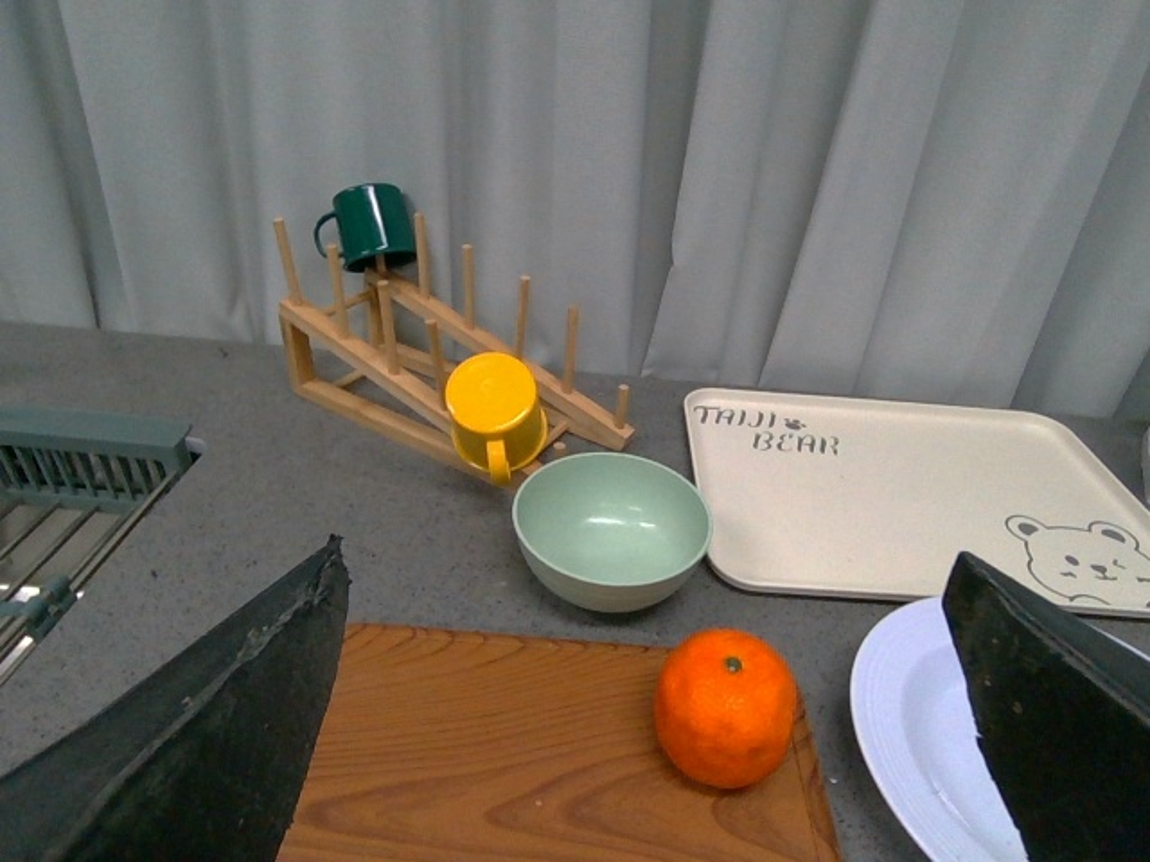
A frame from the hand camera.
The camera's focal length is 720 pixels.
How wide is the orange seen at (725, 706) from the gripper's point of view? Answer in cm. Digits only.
7.3

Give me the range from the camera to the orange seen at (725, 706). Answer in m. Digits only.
0.347

